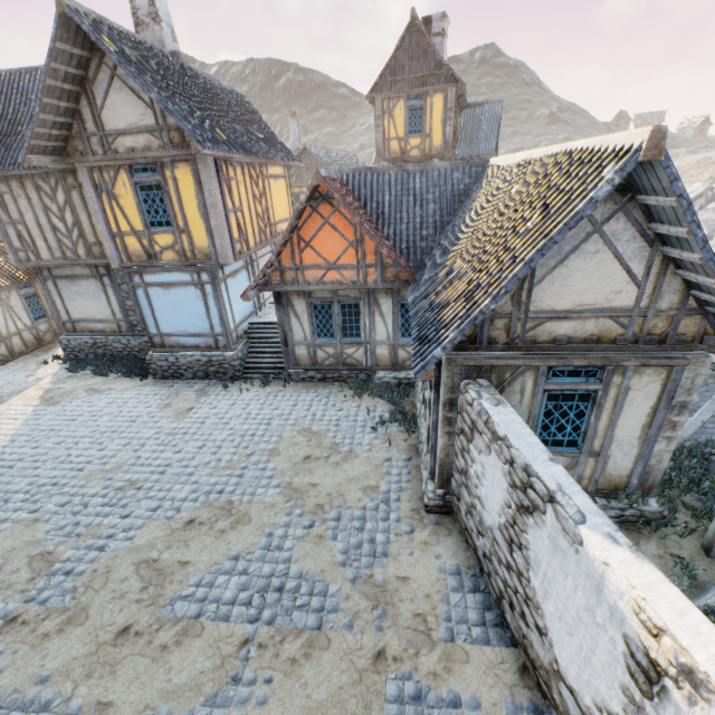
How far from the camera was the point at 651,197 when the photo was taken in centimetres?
450

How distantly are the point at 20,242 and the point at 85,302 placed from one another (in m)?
2.63

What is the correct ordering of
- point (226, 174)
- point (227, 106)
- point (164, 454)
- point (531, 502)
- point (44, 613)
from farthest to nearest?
point (227, 106) > point (226, 174) > point (164, 454) > point (44, 613) > point (531, 502)

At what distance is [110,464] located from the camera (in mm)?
9117

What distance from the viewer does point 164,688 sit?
195 inches

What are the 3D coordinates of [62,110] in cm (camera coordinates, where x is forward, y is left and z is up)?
(928, 767, 642)

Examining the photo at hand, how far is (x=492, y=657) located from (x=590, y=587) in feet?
8.39

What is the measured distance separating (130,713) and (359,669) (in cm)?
306

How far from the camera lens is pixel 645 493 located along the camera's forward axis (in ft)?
22.3

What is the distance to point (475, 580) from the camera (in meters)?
6.02

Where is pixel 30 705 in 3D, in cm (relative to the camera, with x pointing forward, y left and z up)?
(486, 444, -473)

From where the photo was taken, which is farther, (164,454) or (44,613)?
(164,454)

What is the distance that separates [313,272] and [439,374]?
5.41m

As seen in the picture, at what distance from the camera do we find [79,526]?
744cm

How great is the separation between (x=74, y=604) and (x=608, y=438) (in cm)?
959

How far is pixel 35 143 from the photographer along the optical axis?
9.20m

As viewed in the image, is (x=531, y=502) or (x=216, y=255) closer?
(x=531, y=502)

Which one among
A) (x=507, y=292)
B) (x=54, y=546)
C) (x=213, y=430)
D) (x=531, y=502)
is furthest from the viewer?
(x=213, y=430)

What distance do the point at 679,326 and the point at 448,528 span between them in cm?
518

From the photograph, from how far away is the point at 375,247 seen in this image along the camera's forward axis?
9.70 meters

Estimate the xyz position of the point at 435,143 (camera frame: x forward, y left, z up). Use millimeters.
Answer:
(18875, -4099, 11296)

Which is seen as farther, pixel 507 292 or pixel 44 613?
pixel 44 613

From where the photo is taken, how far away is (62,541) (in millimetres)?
7148
